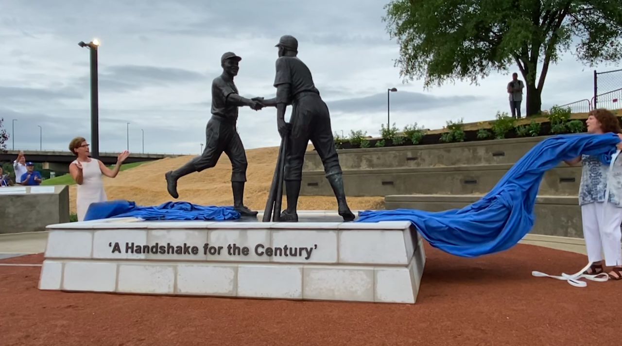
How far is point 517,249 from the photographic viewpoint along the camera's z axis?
8.24m

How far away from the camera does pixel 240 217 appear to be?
23.1ft

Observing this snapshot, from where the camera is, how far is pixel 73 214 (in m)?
17.1

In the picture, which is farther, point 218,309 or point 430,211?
point 430,211

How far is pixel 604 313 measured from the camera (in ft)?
13.7

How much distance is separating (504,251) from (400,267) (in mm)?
4077

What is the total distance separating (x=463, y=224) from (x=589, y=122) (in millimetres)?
1960

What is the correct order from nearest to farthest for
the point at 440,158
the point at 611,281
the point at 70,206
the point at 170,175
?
1. the point at 611,281
2. the point at 170,175
3. the point at 440,158
4. the point at 70,206

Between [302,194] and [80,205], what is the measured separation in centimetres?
970

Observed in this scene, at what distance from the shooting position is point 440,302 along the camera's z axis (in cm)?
471

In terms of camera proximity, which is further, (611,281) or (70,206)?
(70,206)

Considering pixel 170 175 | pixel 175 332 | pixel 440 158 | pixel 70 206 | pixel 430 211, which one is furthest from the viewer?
pixel 70 206

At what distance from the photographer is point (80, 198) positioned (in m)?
6.80

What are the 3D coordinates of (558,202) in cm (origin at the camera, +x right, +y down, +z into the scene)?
(507, 61, 1027)

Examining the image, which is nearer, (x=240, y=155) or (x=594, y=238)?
(x=594, y=238)

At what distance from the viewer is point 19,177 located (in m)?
13.9

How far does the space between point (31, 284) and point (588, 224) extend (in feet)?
21.4

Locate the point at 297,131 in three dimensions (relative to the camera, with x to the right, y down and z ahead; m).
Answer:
(-0.16, -0.50, 6.06)

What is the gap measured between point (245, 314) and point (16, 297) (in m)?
2.67

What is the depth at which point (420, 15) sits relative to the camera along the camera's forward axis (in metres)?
19.0

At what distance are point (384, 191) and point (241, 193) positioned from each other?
26.4 ft

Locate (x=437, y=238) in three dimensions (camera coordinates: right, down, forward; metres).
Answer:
(1.39, 0.72, 5.52)

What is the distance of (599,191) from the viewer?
5477 millimetres
